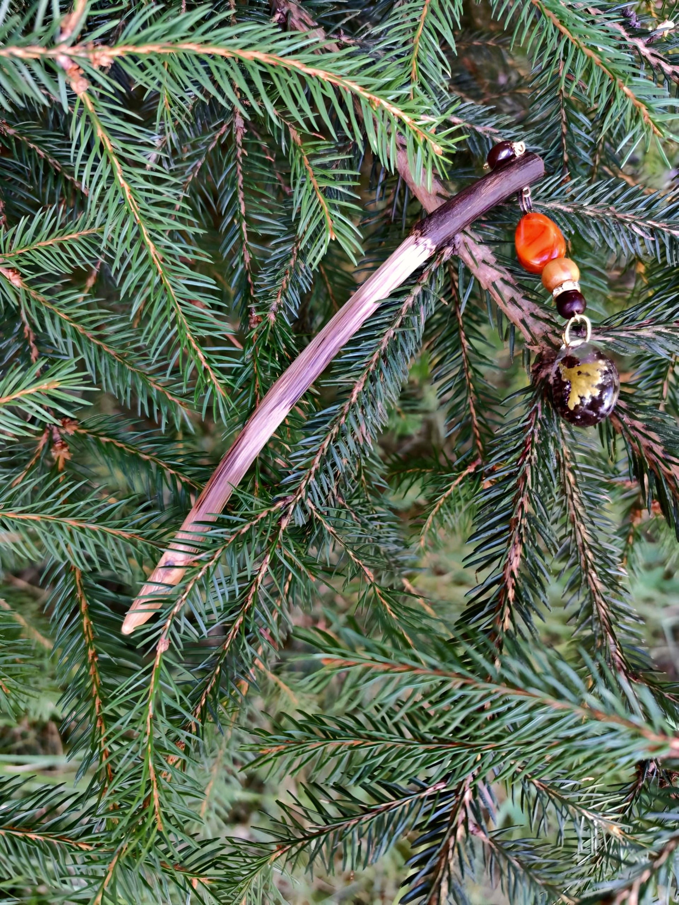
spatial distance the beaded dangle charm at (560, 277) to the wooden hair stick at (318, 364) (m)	0.069
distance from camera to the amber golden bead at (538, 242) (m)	0.196
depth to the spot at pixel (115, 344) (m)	0.210
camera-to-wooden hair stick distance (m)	0.192
